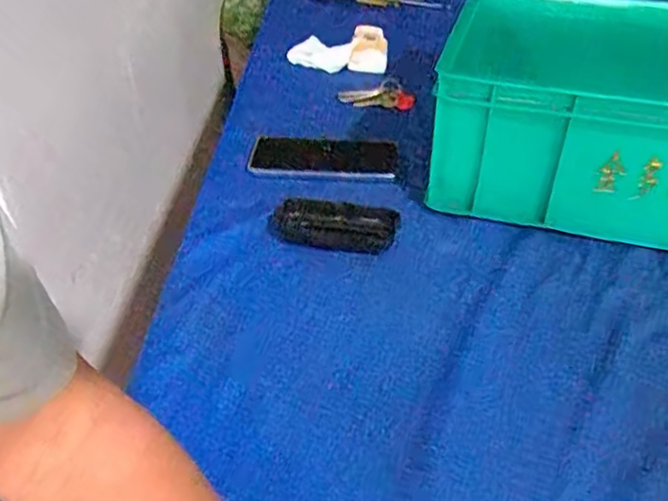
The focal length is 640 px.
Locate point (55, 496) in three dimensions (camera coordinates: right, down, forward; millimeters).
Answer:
(-139, 123, 321)

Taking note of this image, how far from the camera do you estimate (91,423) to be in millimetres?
336

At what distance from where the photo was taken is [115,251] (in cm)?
118.8

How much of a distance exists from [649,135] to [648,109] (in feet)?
0.07

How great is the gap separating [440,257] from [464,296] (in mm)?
44

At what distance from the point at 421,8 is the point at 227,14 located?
2.131 feet

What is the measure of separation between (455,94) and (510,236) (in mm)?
143

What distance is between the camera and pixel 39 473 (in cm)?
32.3

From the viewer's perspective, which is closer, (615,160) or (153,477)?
(153,477)

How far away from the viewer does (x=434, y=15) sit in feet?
3.66

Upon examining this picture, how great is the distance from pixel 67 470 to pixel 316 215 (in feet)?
1.15

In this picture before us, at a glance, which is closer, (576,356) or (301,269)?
(576,356)

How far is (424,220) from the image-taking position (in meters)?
0.61

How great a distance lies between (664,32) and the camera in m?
0.78

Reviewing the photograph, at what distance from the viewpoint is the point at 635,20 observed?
0.77 m

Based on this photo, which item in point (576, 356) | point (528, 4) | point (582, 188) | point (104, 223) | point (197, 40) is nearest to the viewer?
point (576, 356)

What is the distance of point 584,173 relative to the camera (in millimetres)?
578

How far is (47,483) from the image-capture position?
32.2 cm

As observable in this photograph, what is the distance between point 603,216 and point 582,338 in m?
0.13

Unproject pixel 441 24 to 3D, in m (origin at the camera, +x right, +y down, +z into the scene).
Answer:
(0.190, -0.399, 1.131)

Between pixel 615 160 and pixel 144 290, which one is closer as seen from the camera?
pixel 615 160

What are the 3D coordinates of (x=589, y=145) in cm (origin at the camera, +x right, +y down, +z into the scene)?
(21.9, -9.0, 55.0)

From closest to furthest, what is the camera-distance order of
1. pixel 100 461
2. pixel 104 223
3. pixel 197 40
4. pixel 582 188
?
pixel 100 461, pixel 582 188, pixel 104 223, pixel 197 40
